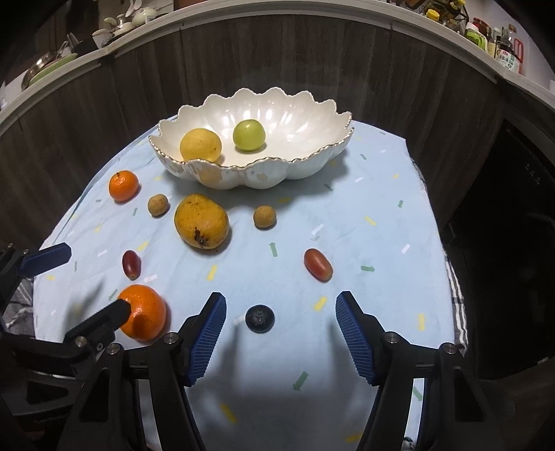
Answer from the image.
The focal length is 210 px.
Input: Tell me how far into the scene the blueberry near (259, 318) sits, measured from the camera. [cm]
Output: It's roughly 14.8 cm from the lens.
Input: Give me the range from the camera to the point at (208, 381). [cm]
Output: I'd estimate 12.2 cm.
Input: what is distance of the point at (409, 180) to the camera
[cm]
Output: Looks like 26.0 cm.
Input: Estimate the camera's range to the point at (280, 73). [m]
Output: I'd estimate 0.456 m.
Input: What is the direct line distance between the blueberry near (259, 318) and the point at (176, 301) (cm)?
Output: 7.4 cm or so.
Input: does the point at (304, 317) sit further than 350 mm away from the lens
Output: No
